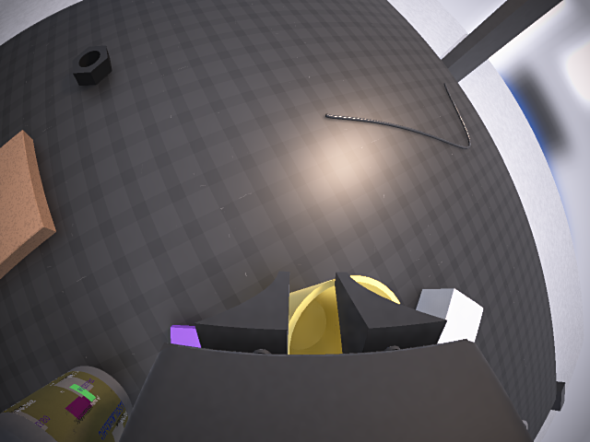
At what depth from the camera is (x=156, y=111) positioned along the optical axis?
199 mm

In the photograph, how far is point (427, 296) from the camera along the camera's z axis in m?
0.227

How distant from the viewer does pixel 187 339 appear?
0.161 m

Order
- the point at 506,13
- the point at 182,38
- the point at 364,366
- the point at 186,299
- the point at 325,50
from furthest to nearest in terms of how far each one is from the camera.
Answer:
the point at 506,13
the point at 325,50
the point at 182,38
the point at 186,299
the point at 364,366

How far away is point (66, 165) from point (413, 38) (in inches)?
20.95

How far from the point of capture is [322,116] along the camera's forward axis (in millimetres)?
248

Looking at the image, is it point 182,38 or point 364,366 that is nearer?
point 364,366

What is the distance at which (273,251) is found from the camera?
8.04 inches

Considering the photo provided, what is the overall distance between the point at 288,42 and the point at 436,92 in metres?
0.235

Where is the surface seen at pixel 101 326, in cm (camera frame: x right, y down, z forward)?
(-14.6, 8.0, 15.0)

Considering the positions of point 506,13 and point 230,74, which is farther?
point 506,13

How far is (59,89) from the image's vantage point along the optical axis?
0.169 meters

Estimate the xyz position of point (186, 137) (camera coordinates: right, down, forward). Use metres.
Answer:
(-0.092, -0.071, 0.202)

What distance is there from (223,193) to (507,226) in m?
0.407

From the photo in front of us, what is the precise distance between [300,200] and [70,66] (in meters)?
0.294

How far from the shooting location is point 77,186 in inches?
6.49

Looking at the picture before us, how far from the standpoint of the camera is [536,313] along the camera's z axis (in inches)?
12.45

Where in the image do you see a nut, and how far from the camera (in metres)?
(94, 71), 0.169 metres
